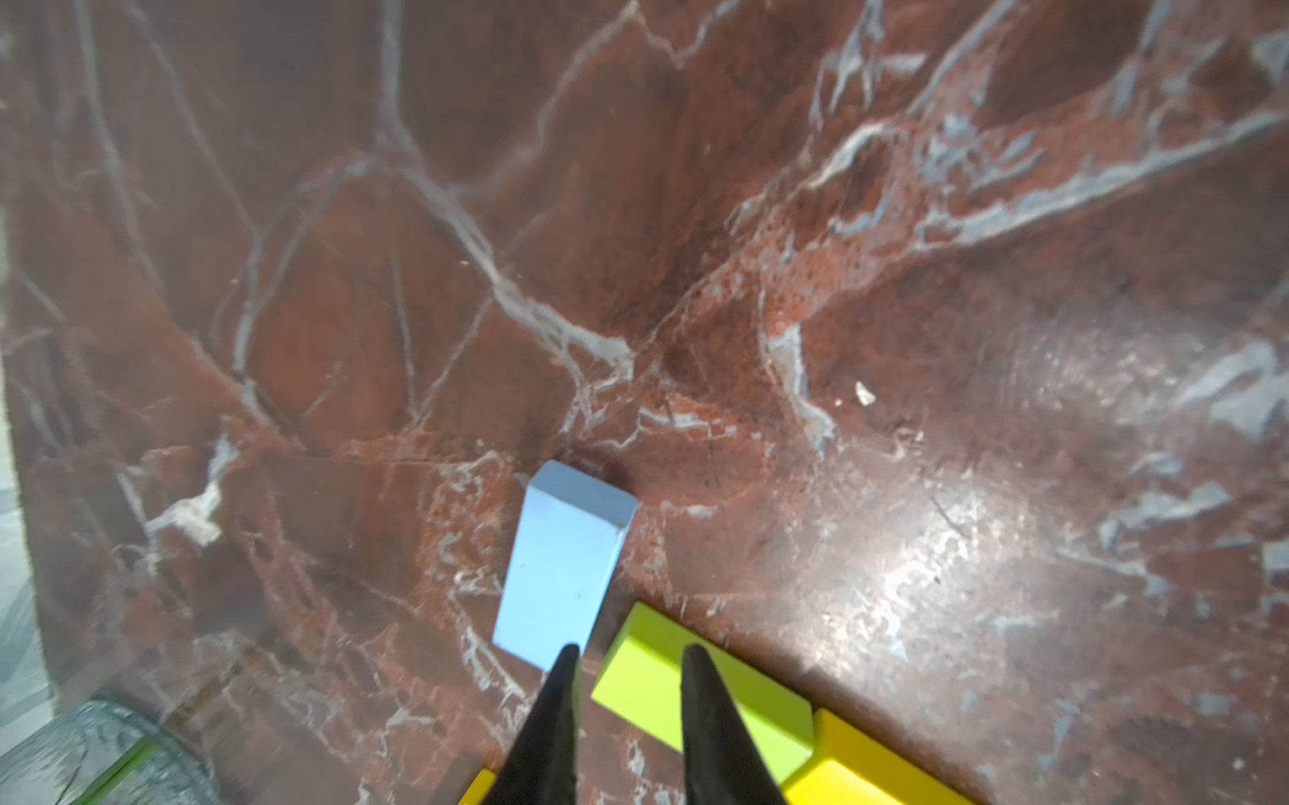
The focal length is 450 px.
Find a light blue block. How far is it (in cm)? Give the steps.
Pixel: (575, 518)
Opposite edges: (512, 552), (607, 586)
Apparent size = √((607 − 512)² + (586 − 552)²) = 101 px
True size ≈ 2.9 cm
Distance = focal length × true size ÷ apparent size = 450 × 2.9 ÷ 101 = 12.9 cm
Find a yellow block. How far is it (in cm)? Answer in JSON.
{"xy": [852, 773], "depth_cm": 12.5}
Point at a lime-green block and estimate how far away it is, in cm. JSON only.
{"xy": [638, 689], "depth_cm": 13.5}
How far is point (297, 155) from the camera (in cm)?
12.2
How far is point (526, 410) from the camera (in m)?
0.131
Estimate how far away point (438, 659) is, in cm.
18.1
